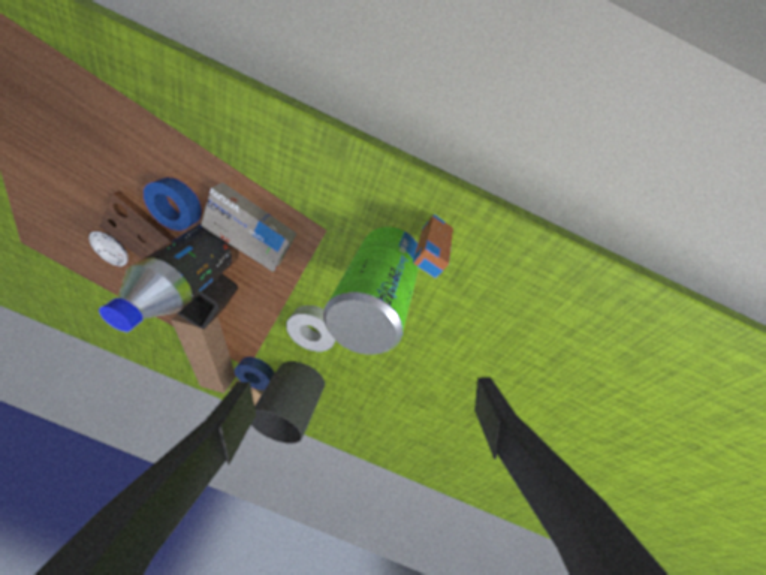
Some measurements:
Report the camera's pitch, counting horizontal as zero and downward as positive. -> 51 deg.
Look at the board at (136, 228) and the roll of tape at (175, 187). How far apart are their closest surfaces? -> 28 millimeters.
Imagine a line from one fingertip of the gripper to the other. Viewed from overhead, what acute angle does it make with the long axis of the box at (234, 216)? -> 35 deg.
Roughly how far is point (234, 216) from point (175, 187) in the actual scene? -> 73 millimeters.
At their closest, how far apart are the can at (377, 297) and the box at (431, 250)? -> 13 millimeters.
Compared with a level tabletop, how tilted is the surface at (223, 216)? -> 0 deg.
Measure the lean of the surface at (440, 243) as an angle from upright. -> 0 deg.
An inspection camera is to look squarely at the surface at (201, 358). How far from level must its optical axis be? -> 90 deg.
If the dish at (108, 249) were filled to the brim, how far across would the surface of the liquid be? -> 48 millimeters.
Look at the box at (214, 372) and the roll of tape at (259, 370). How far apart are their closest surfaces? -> 18 millimeters.
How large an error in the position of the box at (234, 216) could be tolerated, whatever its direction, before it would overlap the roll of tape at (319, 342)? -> 69 millimeters.
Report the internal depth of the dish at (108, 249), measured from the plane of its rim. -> 7 millimeters.
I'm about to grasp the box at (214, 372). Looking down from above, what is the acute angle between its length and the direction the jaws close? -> 83 deg.
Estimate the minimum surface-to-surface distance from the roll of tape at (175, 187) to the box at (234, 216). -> 14 millimeters.
